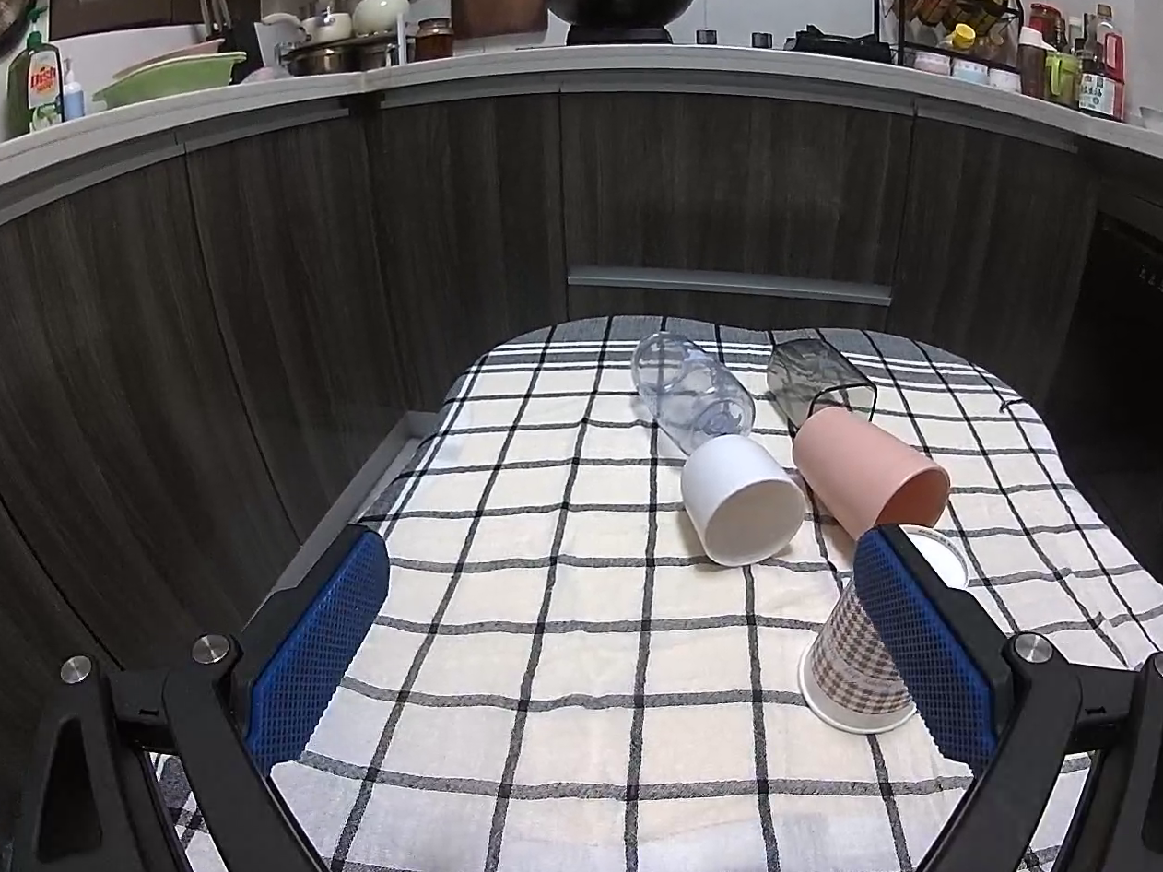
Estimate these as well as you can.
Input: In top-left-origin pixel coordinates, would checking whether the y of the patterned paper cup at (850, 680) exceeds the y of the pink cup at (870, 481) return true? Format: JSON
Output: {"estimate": "yes"}
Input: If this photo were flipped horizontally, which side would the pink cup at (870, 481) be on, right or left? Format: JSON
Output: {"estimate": "left"}
